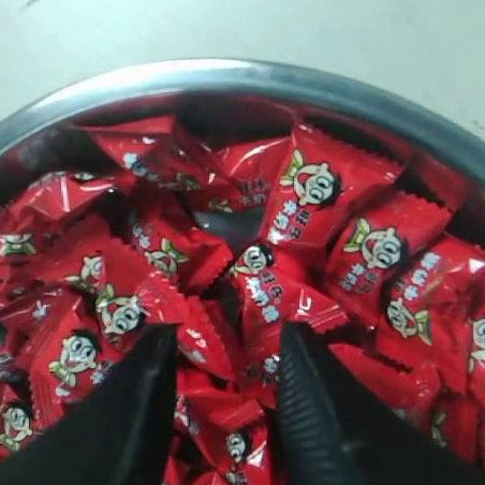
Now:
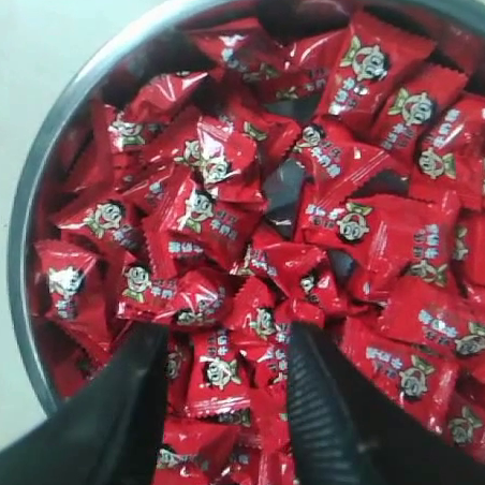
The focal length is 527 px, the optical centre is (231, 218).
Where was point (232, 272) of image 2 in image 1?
hidden
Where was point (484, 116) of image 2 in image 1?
[471, 269]
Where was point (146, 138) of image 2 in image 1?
[38, 246]
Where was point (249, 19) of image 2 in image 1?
[165, 119]
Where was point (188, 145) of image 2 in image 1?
[87, 262]
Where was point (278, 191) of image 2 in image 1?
hidden
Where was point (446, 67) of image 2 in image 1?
[422, 197]
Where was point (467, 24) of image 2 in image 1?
[444, 152]
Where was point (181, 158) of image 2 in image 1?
[78, 277]
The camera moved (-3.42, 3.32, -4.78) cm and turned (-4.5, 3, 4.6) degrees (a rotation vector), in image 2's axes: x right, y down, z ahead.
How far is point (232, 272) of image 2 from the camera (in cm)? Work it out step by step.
Same point in image 1: hidden, so can't triangulate
Estimated depth ≈ 21.7 cm
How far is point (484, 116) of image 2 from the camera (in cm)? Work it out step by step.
Same point in image 1: (471, 269)
Lens distortion: small
With the camera's turn undone = (471, 269) rotated by (4.5, -3, -4.6) degrees = (439, 209)
Disparity in y = 209 - 116 = 93 px
Pixels from centre = 209 - 218 = -9 px
Depth = (focal length * move down - pixels from centre * move ahead) / disparity = (527 * 3.32 - (-9) * (-4.78)) / 93 = (1749.64 - 43.02) / 93 = 1706.62 / 93 = 18.4 cm
